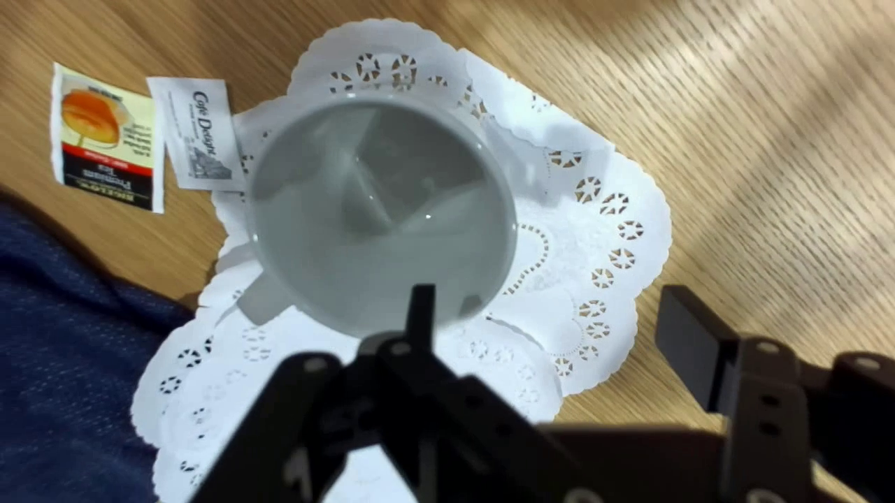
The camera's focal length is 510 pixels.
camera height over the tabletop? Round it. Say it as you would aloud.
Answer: twenty-four centimetres
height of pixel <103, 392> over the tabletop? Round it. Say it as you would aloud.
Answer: four centimetres
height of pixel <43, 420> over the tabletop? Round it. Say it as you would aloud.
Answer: five centimetres
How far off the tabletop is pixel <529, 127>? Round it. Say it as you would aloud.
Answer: zero centimetres
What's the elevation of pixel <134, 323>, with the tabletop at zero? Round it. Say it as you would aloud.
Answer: two centimetres
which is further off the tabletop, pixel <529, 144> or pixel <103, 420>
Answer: pixel <103, 420>
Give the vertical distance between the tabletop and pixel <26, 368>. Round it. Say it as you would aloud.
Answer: five centimetres
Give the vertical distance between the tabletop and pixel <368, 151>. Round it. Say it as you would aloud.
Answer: three centimetres
